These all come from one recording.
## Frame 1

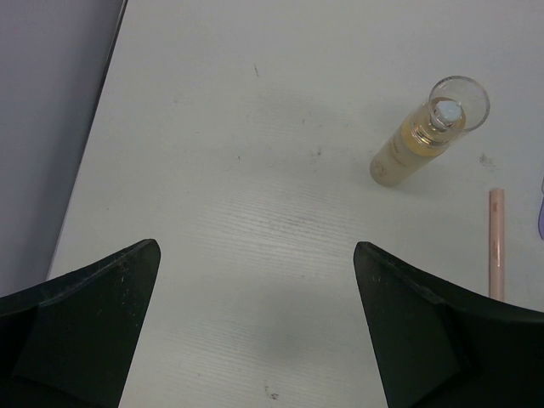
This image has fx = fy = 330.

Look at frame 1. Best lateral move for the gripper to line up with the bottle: right.
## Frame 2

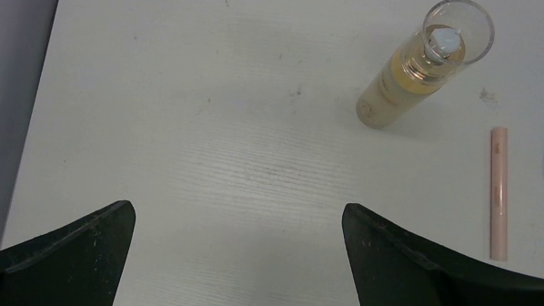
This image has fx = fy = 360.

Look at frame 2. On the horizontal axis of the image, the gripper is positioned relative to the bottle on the left.
